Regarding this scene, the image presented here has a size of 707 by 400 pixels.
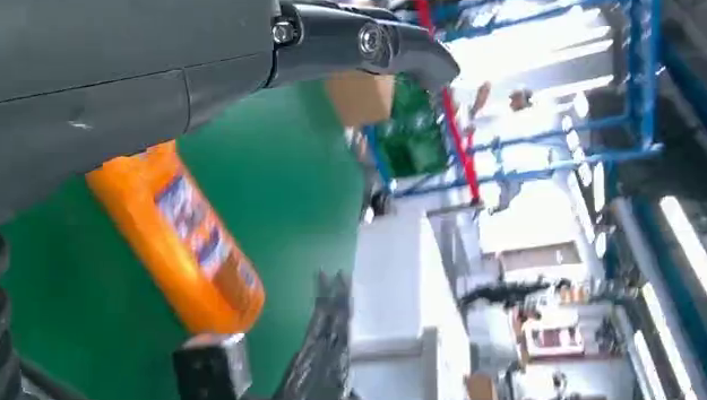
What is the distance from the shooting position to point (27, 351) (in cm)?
32.9

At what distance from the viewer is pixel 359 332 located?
1629mm

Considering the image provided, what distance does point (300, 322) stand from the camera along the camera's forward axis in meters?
0.750

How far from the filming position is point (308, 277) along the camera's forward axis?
810 mm
